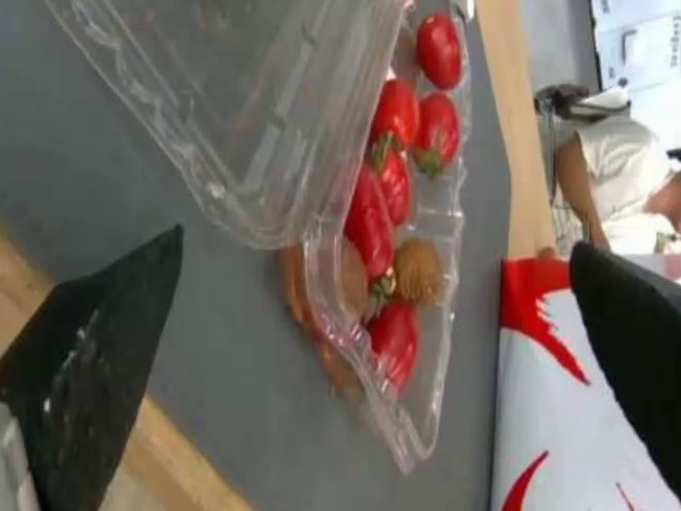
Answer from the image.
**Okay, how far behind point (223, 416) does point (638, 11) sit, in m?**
2.587 m

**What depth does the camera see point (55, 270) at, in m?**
0.103 m

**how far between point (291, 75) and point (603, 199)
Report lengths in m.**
2.135 m

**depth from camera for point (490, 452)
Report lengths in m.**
0.383 m

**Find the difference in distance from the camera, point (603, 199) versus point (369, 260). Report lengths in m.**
1.844 m

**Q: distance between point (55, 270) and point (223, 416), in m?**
0.056 m

